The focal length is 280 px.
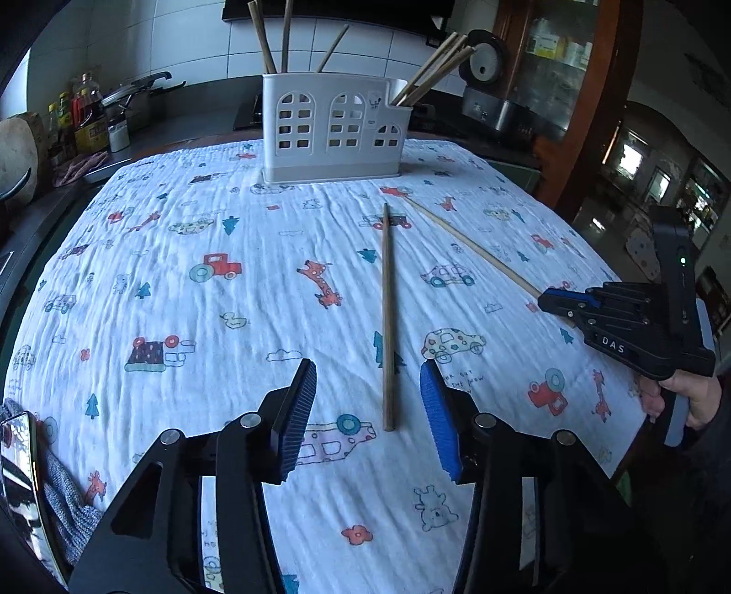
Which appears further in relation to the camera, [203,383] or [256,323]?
[256,323]

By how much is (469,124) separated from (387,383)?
1.161 m

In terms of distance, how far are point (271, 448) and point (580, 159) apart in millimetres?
1260

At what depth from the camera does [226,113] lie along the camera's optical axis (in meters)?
0.710

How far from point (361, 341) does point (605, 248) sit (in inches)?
122.50

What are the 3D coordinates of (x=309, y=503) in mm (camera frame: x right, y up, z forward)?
(-29, -102, 109)

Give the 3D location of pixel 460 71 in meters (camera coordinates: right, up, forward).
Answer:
(0.390, 0.949, 0.867)

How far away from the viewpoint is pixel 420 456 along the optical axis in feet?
0.439

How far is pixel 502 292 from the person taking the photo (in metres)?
0.238

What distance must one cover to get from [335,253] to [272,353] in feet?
0.354

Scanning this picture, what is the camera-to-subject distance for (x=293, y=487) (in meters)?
0.113

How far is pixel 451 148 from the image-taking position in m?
0.578

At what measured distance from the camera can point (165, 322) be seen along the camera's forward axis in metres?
0.164

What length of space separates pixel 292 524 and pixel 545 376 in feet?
0.642

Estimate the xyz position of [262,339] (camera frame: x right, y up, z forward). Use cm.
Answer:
(-6.8, -2.9, 17.1)

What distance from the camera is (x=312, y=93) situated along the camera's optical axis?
0.830ft

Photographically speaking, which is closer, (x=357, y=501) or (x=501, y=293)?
(x=357, y=501)

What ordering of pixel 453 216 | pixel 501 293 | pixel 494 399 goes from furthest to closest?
pixel 453 216 → pixel 501 293 → pixel 494 399

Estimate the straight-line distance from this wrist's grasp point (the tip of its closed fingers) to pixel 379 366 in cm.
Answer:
4.3

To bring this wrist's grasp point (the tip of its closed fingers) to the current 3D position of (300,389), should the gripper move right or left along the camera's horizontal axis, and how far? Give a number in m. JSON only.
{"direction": "left", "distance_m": 0.023}

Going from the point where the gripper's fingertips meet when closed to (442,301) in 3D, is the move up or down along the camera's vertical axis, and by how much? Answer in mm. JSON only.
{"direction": "up", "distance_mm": 30}

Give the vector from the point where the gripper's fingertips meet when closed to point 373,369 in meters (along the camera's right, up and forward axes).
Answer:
(0.003, -0.011, 0.039)

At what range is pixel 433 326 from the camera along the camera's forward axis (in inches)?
7.83

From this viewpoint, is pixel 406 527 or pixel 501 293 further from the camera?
pixel 501 293

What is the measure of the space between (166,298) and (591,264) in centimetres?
50.9

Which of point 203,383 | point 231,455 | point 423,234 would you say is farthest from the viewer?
point 423,234

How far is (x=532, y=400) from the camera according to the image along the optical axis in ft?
0.536
